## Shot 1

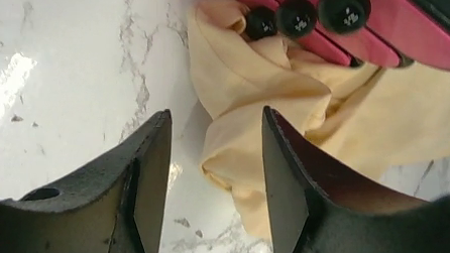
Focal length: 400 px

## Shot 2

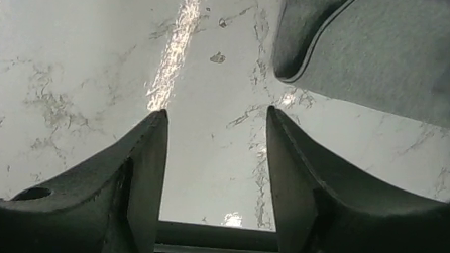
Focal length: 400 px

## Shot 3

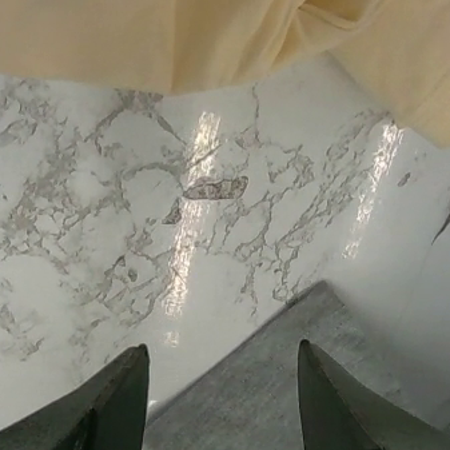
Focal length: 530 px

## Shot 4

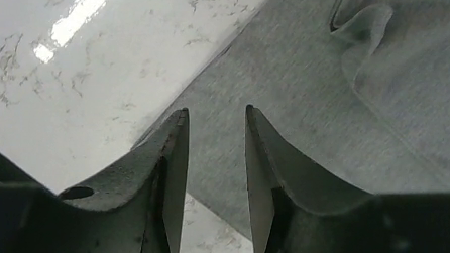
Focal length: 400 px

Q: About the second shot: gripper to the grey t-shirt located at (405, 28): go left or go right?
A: right
